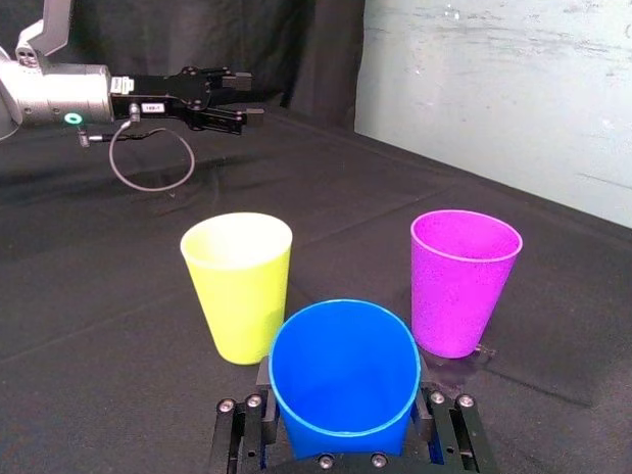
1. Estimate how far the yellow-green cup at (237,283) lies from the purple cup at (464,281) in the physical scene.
about 12.2 centimetres
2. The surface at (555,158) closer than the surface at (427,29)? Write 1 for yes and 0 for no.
1
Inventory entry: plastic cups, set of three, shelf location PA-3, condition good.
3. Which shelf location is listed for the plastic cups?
The listed shelf location is PA-3.
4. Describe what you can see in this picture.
A blue cup is at my gripper, with a yellow cup and a purple cup standing on a black cloth and another robot arm at the upper left.
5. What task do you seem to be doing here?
I seem to be handling cups, perhaps to stack or rearrange them.
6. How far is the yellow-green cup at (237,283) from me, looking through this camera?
about 21.1 centimetres
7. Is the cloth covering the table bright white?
No, the cloth covering the table is black.
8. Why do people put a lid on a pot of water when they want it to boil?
A lid traps heat and steam, so the water boils sooner.
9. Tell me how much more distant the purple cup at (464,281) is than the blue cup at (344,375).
about 3.3 centimetres
